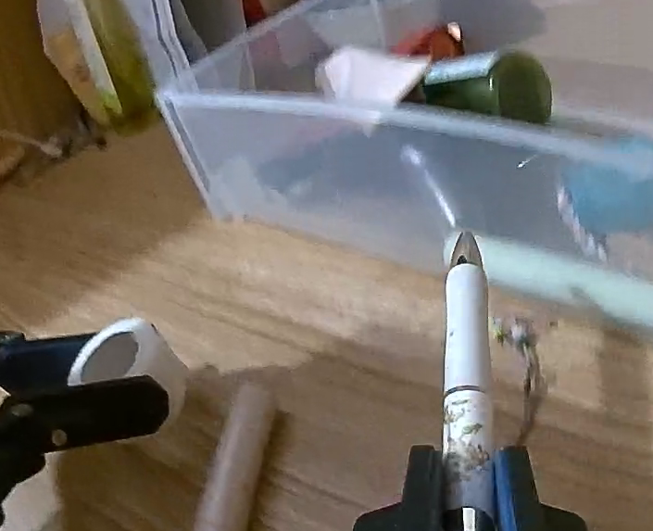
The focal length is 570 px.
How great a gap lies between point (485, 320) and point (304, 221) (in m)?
0.133

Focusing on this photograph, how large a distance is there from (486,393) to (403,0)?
27.3 centimetres

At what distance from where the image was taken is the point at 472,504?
3.95 inches

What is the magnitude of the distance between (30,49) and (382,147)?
18.72 inches

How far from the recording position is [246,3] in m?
0.390

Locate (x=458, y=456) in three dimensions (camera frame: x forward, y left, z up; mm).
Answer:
(110, -26, -39)

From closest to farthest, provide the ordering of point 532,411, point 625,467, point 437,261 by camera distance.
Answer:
point 625,467, point 532,411, point 437,261

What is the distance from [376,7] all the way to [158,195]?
6.92 inches

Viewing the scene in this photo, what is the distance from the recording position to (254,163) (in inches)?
9.68

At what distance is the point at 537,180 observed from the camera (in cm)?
15.2

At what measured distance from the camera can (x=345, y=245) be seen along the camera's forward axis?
249mm

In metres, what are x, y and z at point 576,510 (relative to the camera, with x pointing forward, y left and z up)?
(0.135, -0.066, -0.067)

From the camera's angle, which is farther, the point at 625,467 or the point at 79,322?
the point at 79,322

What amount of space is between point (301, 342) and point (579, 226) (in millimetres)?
111

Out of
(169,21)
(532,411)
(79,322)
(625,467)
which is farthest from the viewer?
(169,21)

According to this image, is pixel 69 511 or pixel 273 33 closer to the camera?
pixel 69 511

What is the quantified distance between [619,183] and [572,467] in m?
0.082

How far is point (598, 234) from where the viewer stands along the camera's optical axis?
15.1 cm

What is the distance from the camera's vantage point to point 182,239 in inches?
11.82

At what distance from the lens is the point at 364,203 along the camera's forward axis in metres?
0.218

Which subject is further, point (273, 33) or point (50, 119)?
point (50, 119)

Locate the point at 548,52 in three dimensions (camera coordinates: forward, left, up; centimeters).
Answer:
(27.9, -11.4, 11.9)

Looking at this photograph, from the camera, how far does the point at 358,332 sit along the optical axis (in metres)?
0.211
